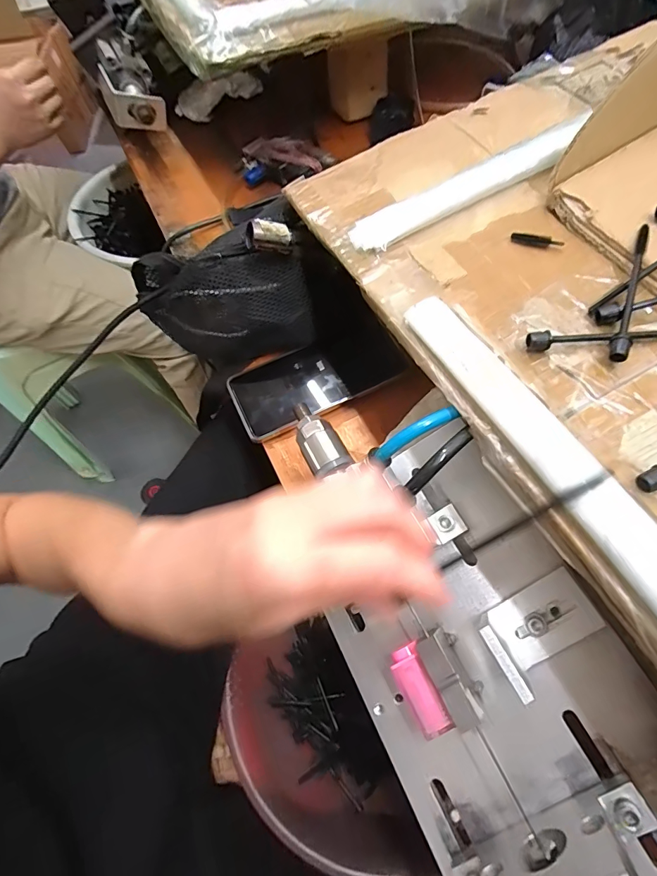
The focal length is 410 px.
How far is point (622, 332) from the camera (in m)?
0.238
